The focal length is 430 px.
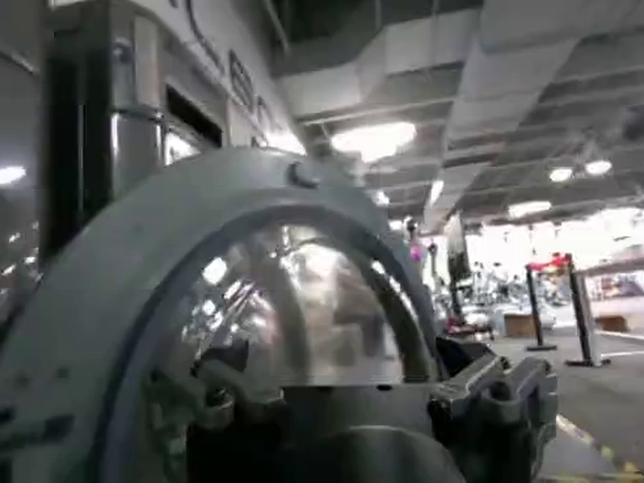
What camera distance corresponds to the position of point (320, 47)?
5.11m

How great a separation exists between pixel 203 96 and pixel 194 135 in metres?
0.07

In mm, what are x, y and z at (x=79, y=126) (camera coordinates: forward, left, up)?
(448, 250, 118)

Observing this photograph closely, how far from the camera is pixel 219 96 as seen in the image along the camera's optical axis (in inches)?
25.60

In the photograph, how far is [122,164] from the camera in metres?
0.44

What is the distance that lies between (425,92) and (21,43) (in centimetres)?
633.0

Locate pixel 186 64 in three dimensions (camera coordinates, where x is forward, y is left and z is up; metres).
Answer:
(0.575, 0.179, 0.233)

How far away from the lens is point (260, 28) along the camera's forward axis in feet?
15.93

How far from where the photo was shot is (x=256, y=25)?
15.292 feet

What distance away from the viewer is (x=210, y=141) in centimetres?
61.4

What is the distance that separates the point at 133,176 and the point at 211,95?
0.23 m

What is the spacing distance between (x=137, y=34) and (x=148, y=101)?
0.08 metres

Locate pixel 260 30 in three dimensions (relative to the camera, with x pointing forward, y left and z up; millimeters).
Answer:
(4843, 687, 2343)

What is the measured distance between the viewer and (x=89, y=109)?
450 millimetres

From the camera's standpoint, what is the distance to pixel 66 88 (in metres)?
0.46

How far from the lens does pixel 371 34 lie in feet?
16.39
